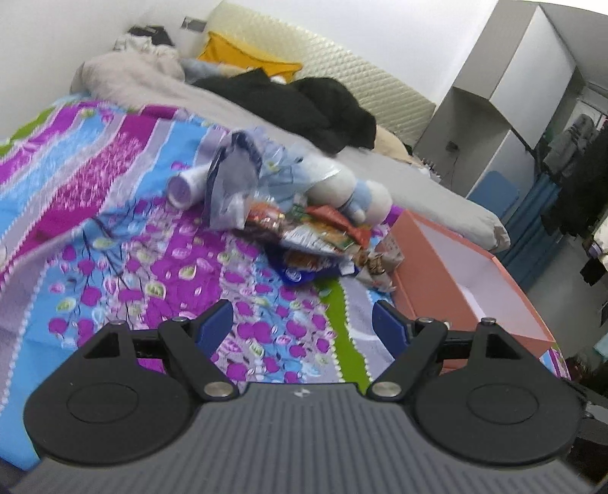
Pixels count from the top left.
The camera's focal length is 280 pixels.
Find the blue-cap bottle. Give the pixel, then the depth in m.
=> I can't answer that: there isn't a blue-cap bottle in the photo.
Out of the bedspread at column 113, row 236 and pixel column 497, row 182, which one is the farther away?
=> pixel column 497, row 182
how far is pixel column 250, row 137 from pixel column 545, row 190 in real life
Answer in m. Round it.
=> about 2.8 m
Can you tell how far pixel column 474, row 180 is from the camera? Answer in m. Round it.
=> about 2.0 m
